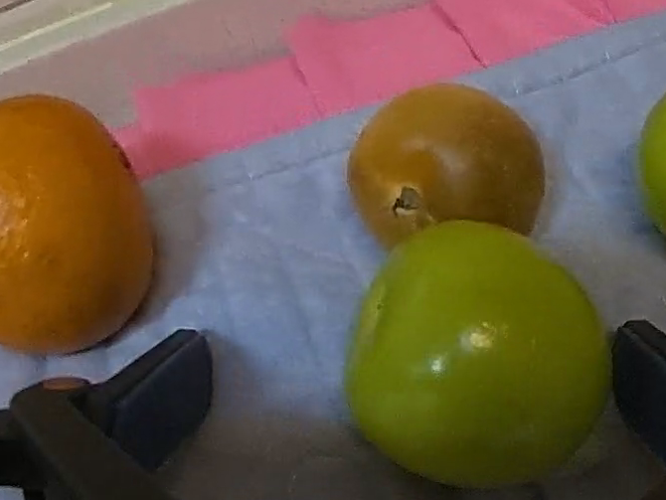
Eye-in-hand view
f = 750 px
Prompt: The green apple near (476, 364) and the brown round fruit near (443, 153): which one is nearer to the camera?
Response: the green apple

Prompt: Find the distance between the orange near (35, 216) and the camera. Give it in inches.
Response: ~5.3 in

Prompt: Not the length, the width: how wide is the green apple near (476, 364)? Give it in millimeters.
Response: ~46 mm

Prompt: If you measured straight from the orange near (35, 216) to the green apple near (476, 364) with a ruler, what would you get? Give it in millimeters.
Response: ~88 mm

